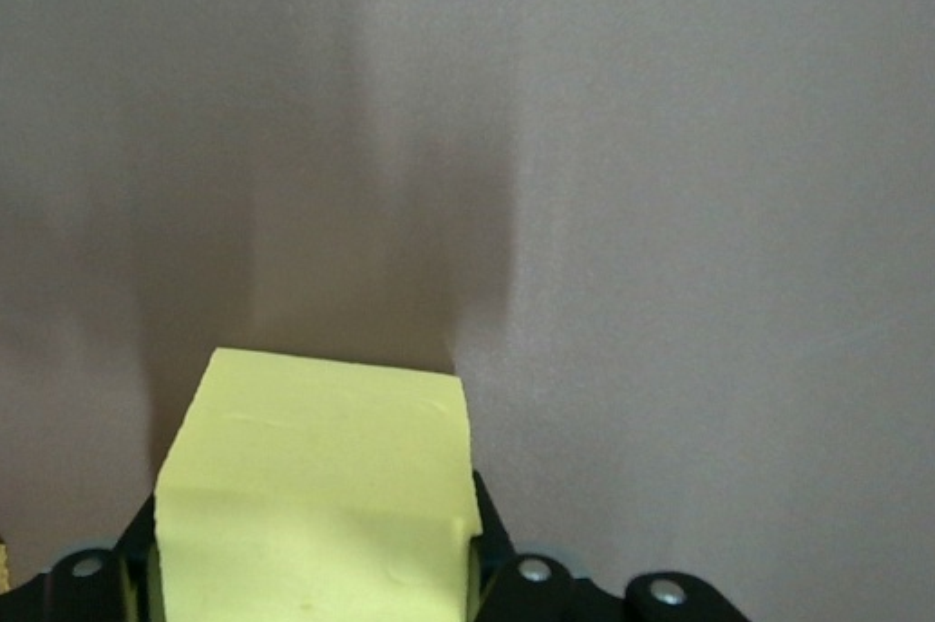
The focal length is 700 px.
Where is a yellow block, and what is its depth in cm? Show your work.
Position in the image: (319, 510)
Endpoints: (158, 518), (478, 530)
Span in pixels = sqrt((478 - 158)^2 + (530 - 518)^2) = 320 px
Real span: about 5.7 cm
Distance = focal length * real span / span in pixels = 700 * 5.7 / 320 = 12.5 cm
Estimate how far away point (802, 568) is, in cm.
19.9
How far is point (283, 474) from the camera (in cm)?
12.7
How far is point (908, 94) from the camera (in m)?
0.164
